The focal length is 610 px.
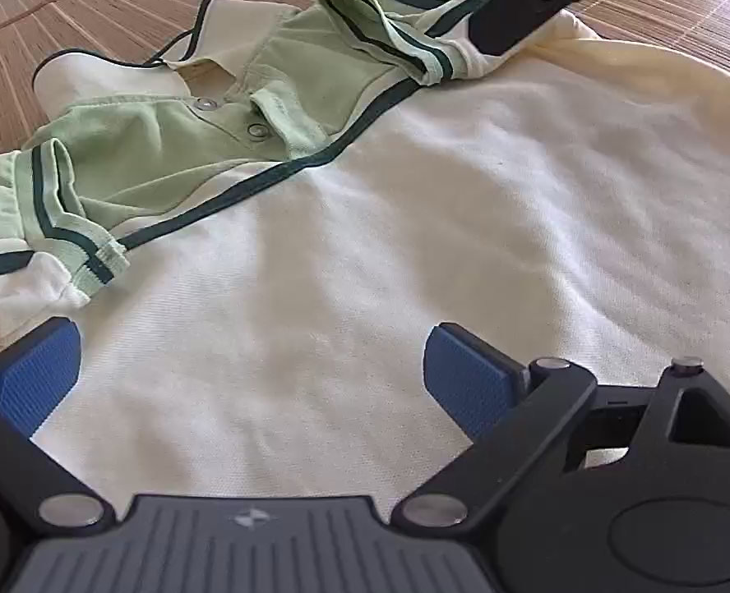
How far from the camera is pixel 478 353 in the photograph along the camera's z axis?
0.412 ft

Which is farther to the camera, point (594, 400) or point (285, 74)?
point (285, 74)

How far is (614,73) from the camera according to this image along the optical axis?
0.265 meters

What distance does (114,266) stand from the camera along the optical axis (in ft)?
0.702

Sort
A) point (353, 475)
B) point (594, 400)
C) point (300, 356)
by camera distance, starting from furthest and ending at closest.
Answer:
point (300, 356), point (353, 475), point (594, 400)

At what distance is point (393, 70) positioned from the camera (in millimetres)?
291

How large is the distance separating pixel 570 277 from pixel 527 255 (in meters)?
0.018

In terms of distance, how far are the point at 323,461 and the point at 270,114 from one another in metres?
0.167

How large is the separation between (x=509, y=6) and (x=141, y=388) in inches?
6.95

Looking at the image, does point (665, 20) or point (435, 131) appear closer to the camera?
point (435, 131)

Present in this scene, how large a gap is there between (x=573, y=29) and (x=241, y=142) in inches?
7.05

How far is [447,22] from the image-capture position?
0.969ft

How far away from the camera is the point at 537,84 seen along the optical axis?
27.3cm

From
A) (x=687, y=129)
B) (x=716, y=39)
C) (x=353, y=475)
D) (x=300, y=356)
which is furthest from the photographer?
(x=716, y=39)

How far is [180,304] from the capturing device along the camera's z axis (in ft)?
0.703

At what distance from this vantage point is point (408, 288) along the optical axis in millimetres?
210

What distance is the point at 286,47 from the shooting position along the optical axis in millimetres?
322

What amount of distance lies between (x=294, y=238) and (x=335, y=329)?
0.151 ft

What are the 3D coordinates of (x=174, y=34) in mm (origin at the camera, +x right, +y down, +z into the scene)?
(-142, -198, 420)

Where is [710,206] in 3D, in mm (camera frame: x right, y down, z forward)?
(138, -28, 214)

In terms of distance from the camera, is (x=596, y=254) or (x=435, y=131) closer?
(x=596, y=254)

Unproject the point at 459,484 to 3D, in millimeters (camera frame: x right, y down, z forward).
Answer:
(12, 23, 73)

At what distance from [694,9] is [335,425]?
1.104 ft
